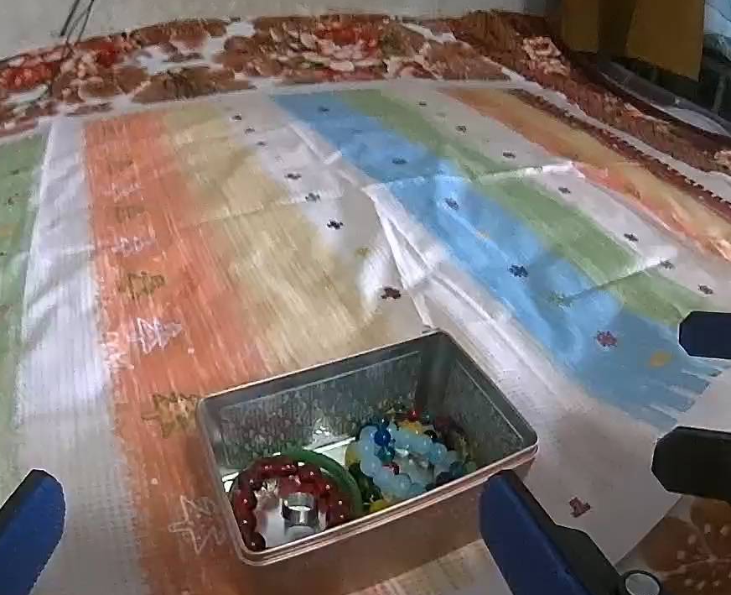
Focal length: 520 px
nearer of the open metal tin seen at (464, 381) and the spot at pixel (432, 158):
The open metal tin seen at (464, 381).
the spot at pixel (495, 220) distance from lens:
55 cm.
deeper object, the spot at pixel (645, 202) vs the spot at pixel (122, 227):
The spot at pixel (645, 202).
